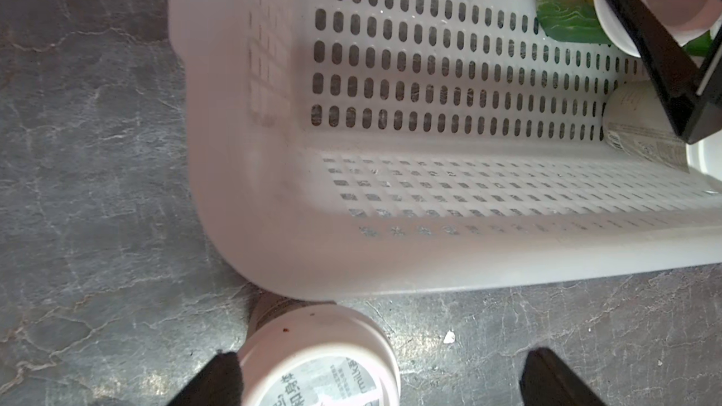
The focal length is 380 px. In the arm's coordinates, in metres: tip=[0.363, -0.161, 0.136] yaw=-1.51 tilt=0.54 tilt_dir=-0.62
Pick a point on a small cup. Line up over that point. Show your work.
Small cup: at (317, 404)
Where the gripper would land: (303, 240)
Offset right in the picture: about -0.006 m (measured in the arm's xy plane; from this camera angle, the point appears right of the landing spot)
Offset up in the picture: about -0.046 m
Picture right, in the arm's axes = (cos(yaw), sin(yaw)) = (cos(-1.51), sin(-1.51)) = (0.061, -0.998)
Picture up, in the arm's axes = (-sin(yaw), cos(yaw)) = (0.998, 0.061)
Move = offset right * picture right + offset up * picture up = -0.006 * (0.061, -0.998) + (-0.046) * (0.998, 0.061) = (-0.046, 0.003) m
Target = tip + move = (0.363, -0.161) + (-0.046, 0.003) = (0.317, -0.158) m
Distance to move = sqrt((-0.046)^2 + 0.003^2) = 0.046 m
Lined up already (within 0.02 m)? 0.046 >= 0.02, so no
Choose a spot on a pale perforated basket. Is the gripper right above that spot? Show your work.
Pale perforated basket: at (222, 56)
Where the gripper would land: (303, 240)
Offset right in the picture: about -0.037 m
Offset up in the picture: about 0.073 m
Picture right, in the arm's axes = (cos(yaw), sin(yaw)) = (cos(-1.51), sin(-1.51)) = (0.061, -0.998)
Picture up, in the arm's axes = (-sin(yaw), cos(yaw)) = (0.998, 0.061)
Move = offset right * picture right + offset up * picture up = -0.037 * (0.061, -0.998) + 0.073 * (0.998, 0.061) = (0.071, 0.041) m
Target = tip + move = (0.363, -0.161) + (0.071, 0.041) = (0.434, -0.120) m
Distance to move = sqrt(0.071^2 + 0.041^2) = 0.082 m
Lined up (within 0.02 m)? 0.082 >= 0.02, so no
